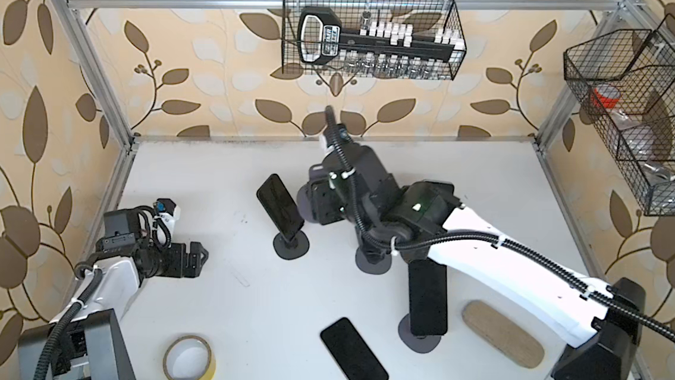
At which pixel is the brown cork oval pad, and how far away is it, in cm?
(487, 326), 85.4 cm
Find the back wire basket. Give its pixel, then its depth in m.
(391, 27), 0.825 m
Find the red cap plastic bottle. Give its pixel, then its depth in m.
(606, 96), 0.891 m
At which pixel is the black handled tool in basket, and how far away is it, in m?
(322, 39), 0.858 m
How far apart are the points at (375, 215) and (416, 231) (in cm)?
5.6
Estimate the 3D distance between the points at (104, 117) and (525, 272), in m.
1.080
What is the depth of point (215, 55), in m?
1.058
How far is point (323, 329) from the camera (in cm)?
88.6
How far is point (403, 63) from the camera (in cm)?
88.9
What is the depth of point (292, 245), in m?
1.020
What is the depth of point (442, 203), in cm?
52.7
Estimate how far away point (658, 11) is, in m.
0.865
